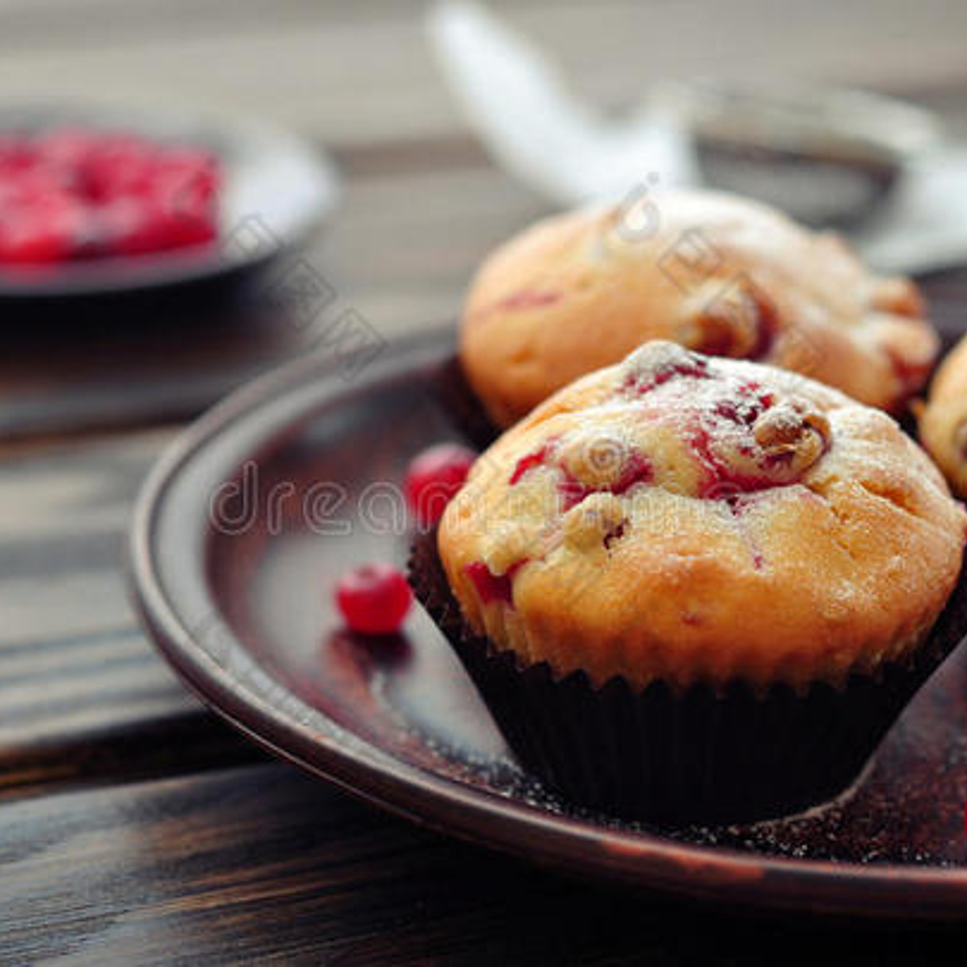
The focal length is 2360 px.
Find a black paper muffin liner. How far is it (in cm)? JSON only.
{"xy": [691, 724], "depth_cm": 30.8}
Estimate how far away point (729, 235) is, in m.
0.376
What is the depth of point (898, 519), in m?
0.314
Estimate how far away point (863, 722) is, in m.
0.312
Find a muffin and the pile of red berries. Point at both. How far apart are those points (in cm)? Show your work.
Muffin: at (698, 586), depth ~ 30.2 cm
Pile of red berries: at (39, 196), depth ~ 49.6 cm
Offset across the image ~ 14.2 cm
Depth offset = 49.6 - 30.2 = 19.4 cm
Total distance = sqrt(offset across the image**2 + depth offset**2) = sqrt(14.2**2 + 19.4**2) = 24.0 cm
